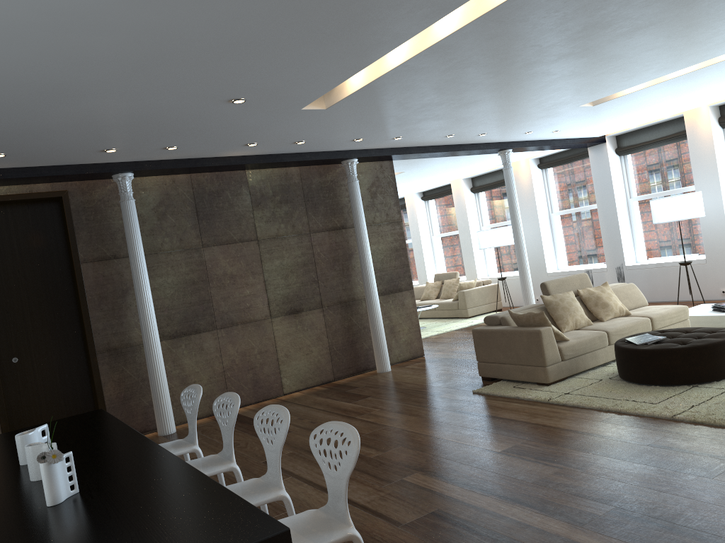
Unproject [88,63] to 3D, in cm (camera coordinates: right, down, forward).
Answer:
(-166, -127, 381)

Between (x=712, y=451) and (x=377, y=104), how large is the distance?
4.01 meters

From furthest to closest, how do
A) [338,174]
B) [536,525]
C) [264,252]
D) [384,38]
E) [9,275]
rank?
[338,174] > [264,252] > [9,275] > [384,38] > [536,525]

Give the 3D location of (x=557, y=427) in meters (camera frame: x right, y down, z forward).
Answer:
(1.53, 1.22, 4.92)

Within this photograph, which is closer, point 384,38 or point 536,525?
point 536,525

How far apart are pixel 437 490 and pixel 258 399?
414 cm

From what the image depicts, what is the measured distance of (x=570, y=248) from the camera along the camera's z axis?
41.1ft

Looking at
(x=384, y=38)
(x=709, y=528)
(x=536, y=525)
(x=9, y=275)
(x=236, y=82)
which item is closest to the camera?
(x=709, y=528)

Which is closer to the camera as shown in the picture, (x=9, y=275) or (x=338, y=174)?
(x=9, y=275)

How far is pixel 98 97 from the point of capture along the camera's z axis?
4467 millimetres

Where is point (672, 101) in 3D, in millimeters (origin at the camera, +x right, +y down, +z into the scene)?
(4242, -2332, 8598)

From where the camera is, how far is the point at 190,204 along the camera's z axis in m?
7.51

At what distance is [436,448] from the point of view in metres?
4.89

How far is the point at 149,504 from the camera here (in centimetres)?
248

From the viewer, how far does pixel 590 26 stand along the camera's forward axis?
4.71m

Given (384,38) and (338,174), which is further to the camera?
(338,174)

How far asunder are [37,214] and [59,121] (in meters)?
2.34

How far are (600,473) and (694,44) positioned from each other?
4.13 meters

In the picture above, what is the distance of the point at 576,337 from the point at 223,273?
4.14 m

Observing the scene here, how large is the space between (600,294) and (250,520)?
618 centimetres

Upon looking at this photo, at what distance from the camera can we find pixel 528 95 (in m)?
6.71

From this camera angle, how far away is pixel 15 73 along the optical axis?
3.79 metres

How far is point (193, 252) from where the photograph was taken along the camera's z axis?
748 centimetres
